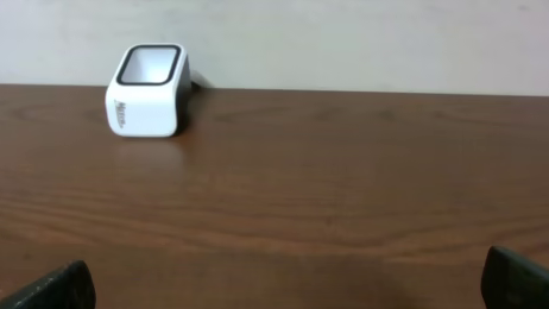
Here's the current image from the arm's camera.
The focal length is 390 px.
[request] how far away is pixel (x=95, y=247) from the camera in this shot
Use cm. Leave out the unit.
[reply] 33.4
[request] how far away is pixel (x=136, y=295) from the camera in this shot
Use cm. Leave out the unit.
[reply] 29.1
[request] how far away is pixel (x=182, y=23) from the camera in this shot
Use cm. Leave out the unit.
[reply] 55.1
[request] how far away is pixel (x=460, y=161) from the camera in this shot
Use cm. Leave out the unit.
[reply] 44.1
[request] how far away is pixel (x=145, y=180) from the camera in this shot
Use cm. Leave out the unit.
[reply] 41.7
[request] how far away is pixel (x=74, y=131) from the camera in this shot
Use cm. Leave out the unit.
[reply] 50.2
